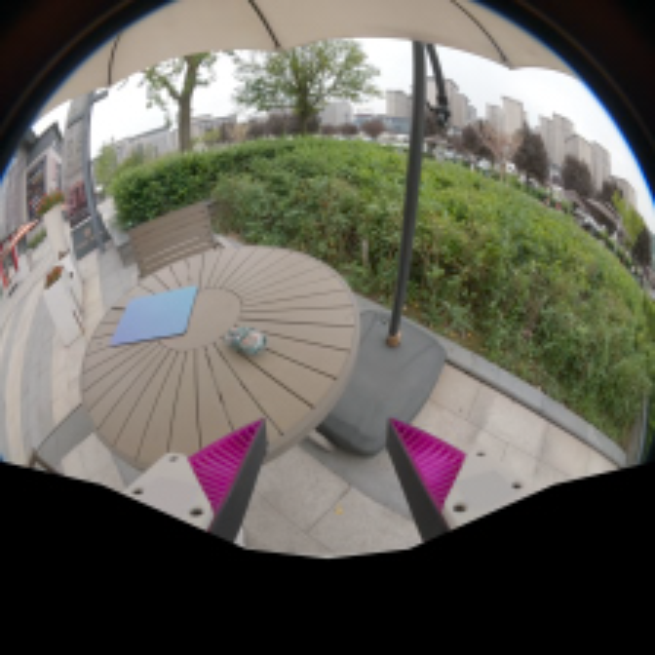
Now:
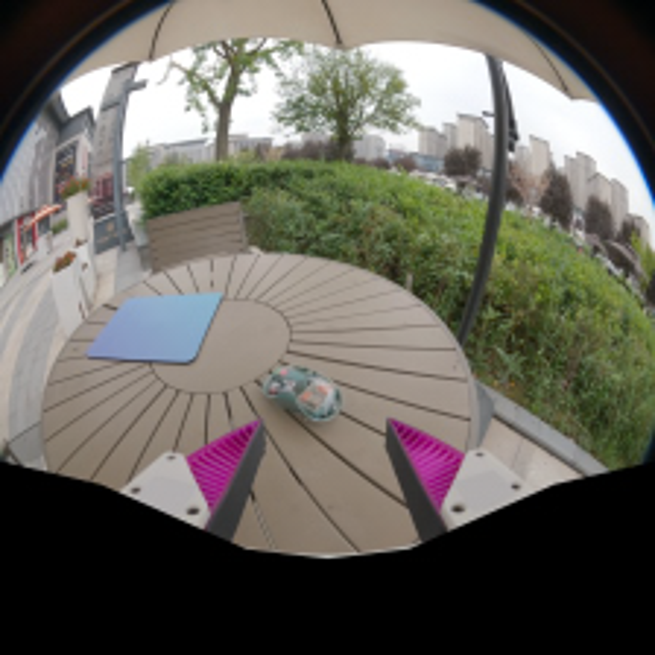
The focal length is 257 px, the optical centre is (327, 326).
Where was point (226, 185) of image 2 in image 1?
[193, 174]
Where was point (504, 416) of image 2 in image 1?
[460, 364]
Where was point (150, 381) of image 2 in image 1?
[159, 350]
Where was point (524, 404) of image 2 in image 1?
[481, 352]
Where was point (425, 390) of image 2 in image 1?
[323, 333]
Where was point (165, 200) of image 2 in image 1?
[137, 199]
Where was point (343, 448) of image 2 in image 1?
[268, 368]
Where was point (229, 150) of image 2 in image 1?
[193, 134]
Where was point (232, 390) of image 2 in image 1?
[208, 345]
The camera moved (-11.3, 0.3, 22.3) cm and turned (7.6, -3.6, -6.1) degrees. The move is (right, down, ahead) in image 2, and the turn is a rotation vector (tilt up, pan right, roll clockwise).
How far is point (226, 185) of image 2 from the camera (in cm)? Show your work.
Same point in image 1: (193, 174)
Lens distortion: too large to triangulate
Depth by eye ≈ 302.5 cm
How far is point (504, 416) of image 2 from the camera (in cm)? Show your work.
Same point in image 1: (460, 364)
Lens distortion: too large to triangulate
Depth by eye ≈ 109.6 cm
